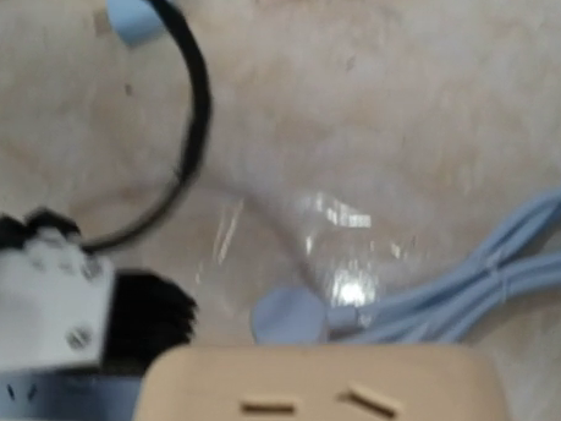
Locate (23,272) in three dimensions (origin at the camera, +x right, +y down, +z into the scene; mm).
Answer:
(-97, 23, 227)

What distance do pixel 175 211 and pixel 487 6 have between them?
227mm

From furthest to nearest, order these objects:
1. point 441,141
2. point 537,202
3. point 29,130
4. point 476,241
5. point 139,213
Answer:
point 29,130, point 139,213, point 441,141, point 476,241, point 537,202

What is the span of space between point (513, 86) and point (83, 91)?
273 mm

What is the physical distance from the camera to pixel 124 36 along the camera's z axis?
0.401 m

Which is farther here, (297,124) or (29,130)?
(29,130)

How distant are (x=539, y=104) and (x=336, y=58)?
12.3 cm

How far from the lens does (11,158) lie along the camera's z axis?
399 mm

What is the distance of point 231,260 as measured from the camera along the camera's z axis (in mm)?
338

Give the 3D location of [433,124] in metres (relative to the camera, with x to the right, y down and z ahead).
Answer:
(0.085, -0.049, 0.343)

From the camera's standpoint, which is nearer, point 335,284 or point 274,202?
point 335,284

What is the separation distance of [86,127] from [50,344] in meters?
0.219

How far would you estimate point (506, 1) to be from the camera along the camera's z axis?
1.196 ft

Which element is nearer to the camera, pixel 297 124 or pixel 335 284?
pixel 335 284

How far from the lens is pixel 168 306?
209 millimetres

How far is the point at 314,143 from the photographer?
354 millimetres

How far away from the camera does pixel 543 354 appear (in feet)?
0.931

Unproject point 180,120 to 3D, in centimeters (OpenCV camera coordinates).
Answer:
(-6.1, -5.5, 38.0)

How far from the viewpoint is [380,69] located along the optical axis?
0.364m

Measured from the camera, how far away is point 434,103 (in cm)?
34.8

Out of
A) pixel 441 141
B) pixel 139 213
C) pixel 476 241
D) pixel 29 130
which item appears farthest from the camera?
pixel 29 130

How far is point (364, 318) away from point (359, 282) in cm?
3.0
